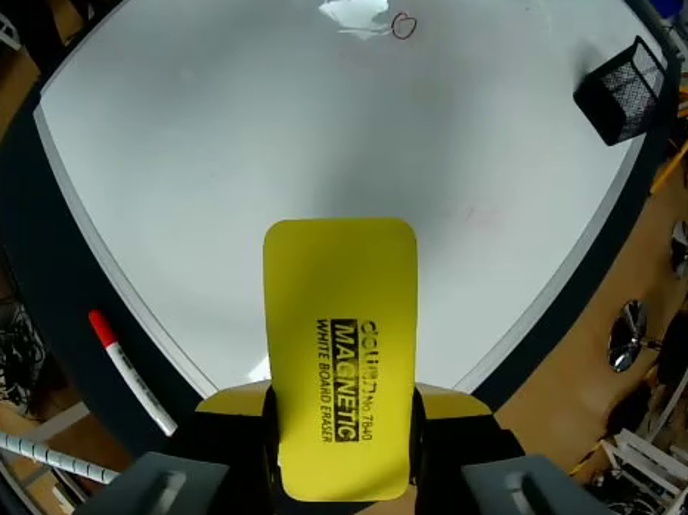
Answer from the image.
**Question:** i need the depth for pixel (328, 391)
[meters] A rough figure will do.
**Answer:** 0.09 meters

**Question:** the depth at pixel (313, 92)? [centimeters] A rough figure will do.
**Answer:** 23 centimeters

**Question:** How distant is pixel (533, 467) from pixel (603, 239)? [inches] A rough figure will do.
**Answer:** 12 inches

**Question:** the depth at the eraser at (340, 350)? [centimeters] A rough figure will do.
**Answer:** 9 centimeters

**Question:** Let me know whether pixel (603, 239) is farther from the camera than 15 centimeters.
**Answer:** yep

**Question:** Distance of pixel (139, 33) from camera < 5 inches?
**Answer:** nope

